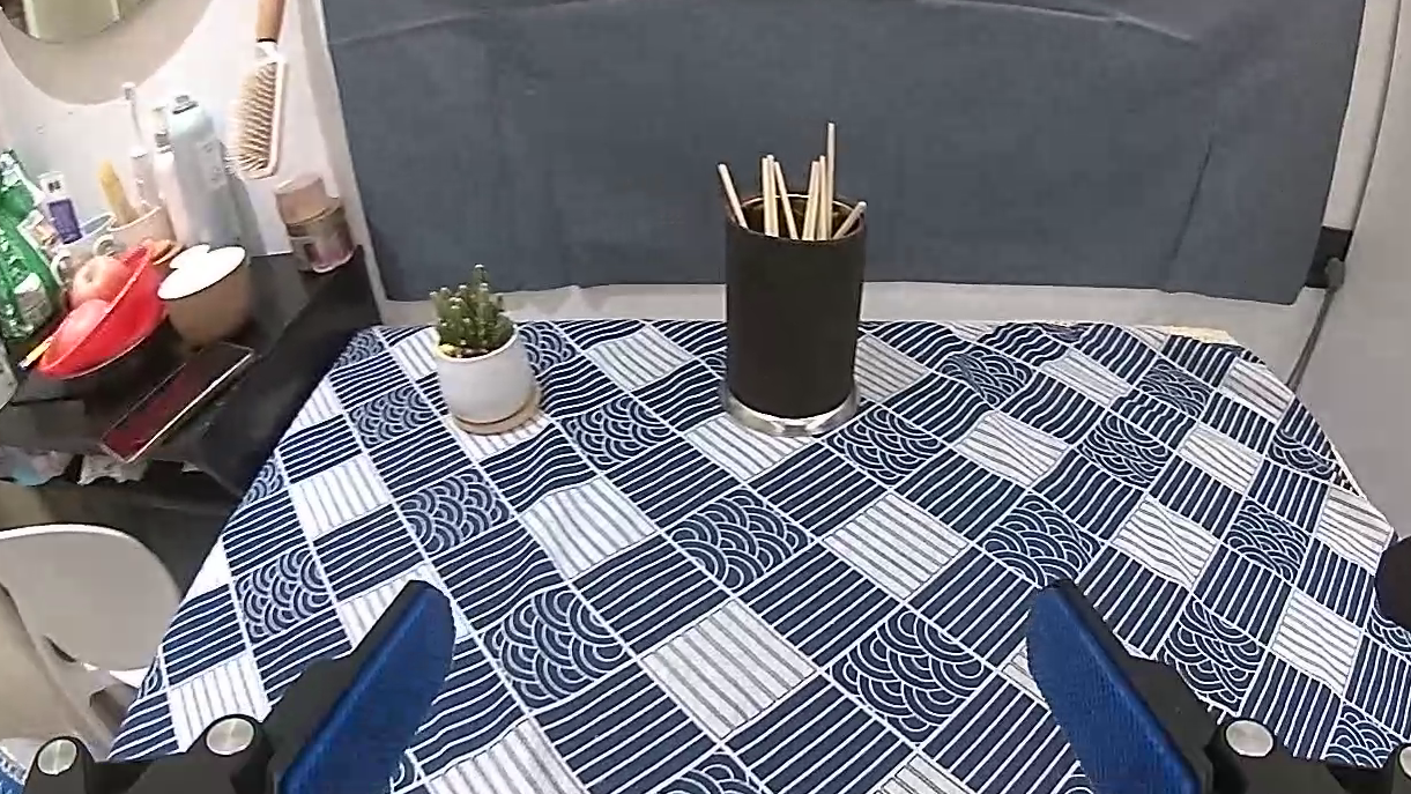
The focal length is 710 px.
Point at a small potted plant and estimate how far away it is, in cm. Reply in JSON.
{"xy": [482, 356], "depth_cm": 52.3}
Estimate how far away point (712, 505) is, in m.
0.500
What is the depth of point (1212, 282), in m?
0.737
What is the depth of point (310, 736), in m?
0.070
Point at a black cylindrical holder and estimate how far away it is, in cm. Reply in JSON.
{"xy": [794, 321], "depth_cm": 51.3}
